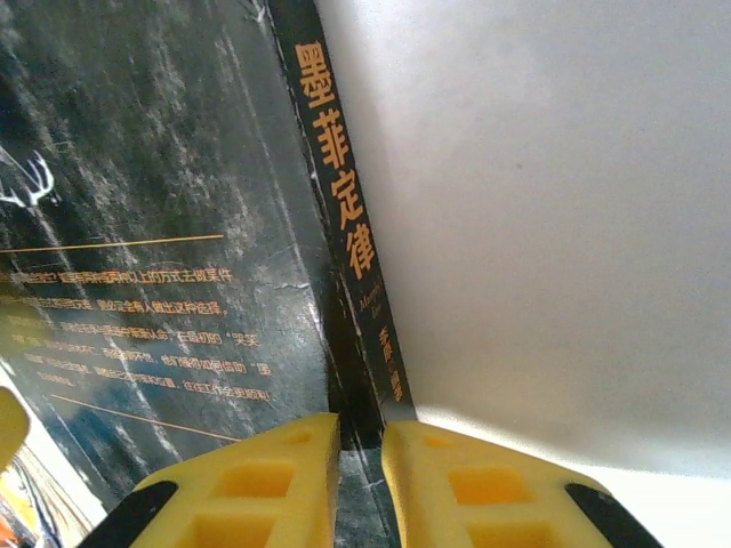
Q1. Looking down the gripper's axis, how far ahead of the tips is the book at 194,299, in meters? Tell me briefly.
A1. Approx. 0.010m.

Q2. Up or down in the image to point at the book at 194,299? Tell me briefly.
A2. Go up to aim at the book at 194,299.

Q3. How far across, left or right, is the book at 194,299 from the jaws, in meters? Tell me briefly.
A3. I'd say 0.036m to the left.

